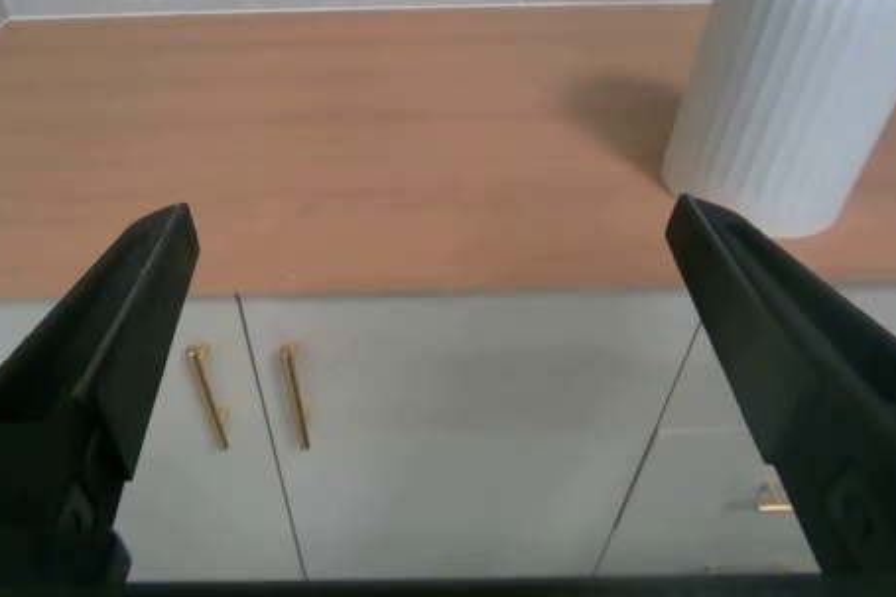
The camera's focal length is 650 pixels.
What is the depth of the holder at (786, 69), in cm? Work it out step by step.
Physical span ~ 13.9 cm
Edges: (704, 34), (888, 113)
Span in the image = sqrt((888 - 704)**2 + (113 - 34)**2) = 200 px
Depth = focal length * physical span / span in the image = 650 * 13.9 / 200 = 45.2 cm
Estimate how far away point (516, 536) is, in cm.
85.2
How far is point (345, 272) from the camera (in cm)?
50.1
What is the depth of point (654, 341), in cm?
57.2
